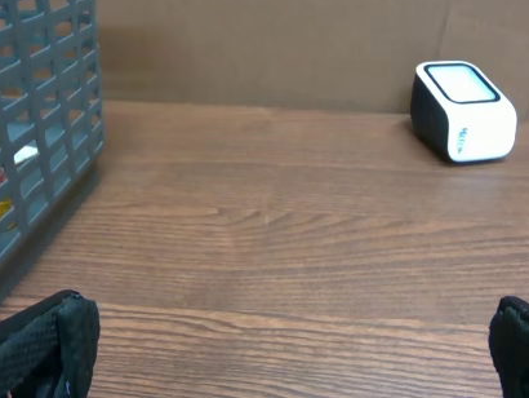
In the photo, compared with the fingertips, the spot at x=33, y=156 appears higher.
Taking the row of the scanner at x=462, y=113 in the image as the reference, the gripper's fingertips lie below it.
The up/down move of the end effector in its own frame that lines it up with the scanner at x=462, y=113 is 3.2 inches down.
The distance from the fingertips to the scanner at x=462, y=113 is 16.9 inches.
